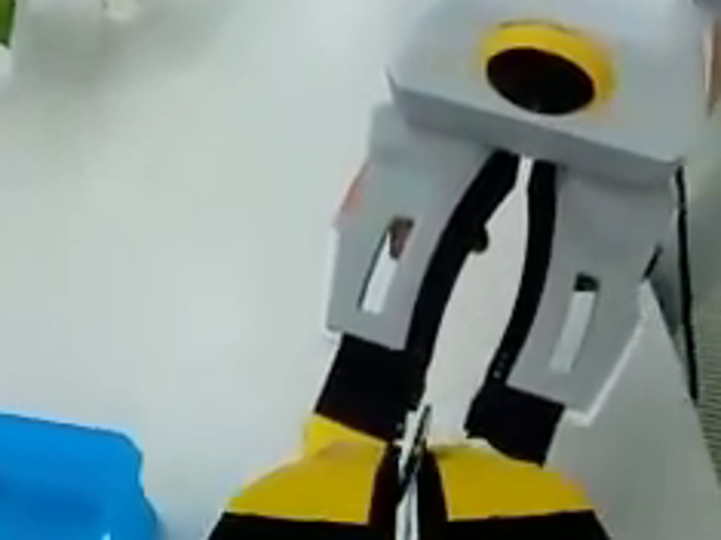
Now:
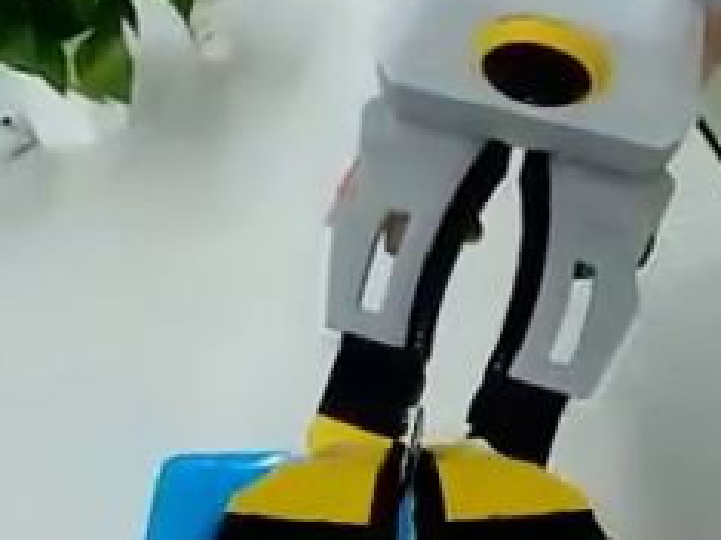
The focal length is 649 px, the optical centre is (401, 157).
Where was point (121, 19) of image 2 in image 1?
out of view
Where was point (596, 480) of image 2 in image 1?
hidden
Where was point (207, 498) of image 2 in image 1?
out of view
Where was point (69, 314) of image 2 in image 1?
out of view
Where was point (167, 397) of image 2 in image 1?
out of view
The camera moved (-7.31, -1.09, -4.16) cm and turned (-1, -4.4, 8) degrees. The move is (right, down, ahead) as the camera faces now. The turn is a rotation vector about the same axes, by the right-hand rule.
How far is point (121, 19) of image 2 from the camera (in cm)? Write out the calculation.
Same point in image 1: out of view, so can't triangulate
Estimated depth: about 56.2 cm
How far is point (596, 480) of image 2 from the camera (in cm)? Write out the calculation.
Same point in image 1: hidden, so can't triangulate
Estimated depth: about 27.6 cm
